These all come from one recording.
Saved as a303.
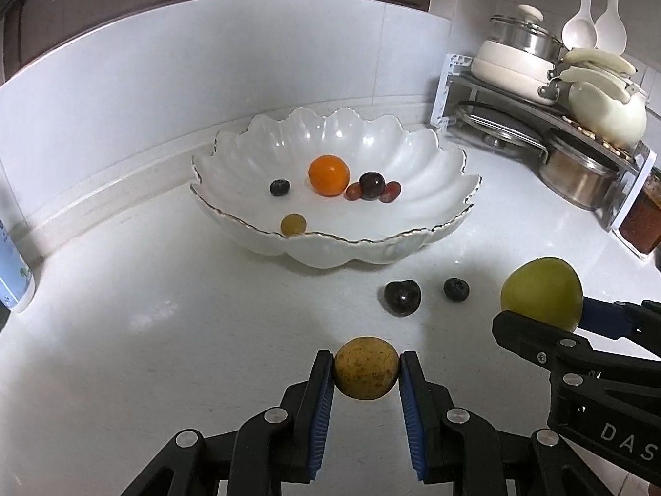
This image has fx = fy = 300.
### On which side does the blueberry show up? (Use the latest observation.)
Right

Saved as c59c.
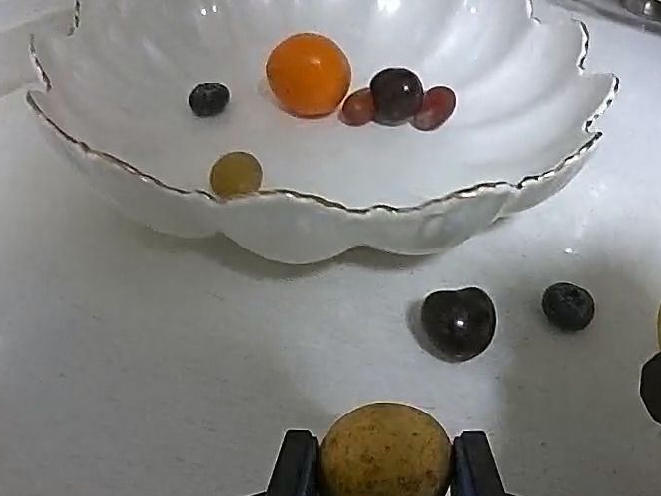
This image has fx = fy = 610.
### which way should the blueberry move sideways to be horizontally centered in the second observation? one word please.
Left

